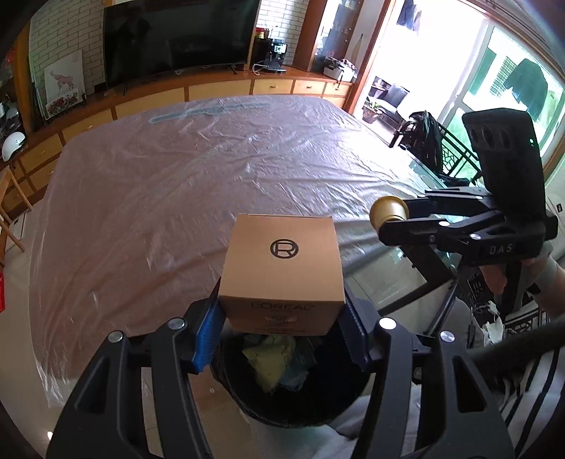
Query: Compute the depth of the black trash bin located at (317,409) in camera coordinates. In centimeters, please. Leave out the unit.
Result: 25.3
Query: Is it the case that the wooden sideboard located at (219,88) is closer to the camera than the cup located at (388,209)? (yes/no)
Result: no
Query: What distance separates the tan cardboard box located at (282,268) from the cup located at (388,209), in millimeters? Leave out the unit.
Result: 105
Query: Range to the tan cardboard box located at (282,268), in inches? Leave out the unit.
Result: 3.8
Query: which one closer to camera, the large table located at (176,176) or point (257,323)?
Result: point (257,323)
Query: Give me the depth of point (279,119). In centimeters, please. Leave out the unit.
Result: 39.2
